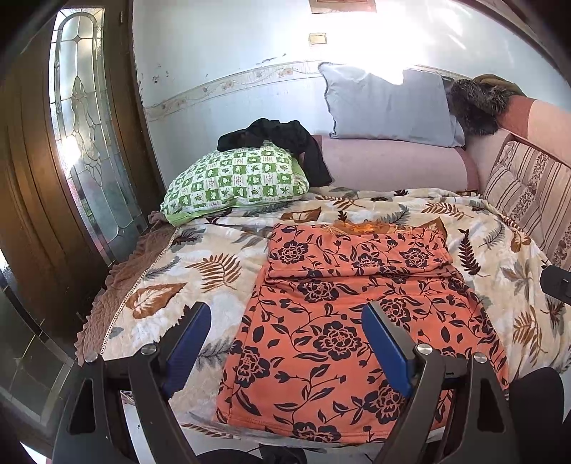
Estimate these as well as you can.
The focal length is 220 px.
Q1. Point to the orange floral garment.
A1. (343, 321)

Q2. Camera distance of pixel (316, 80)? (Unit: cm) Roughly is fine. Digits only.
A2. 80

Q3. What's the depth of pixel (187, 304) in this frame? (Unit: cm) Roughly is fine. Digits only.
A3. 42

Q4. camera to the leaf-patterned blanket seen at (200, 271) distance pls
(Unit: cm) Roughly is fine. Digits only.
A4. 52

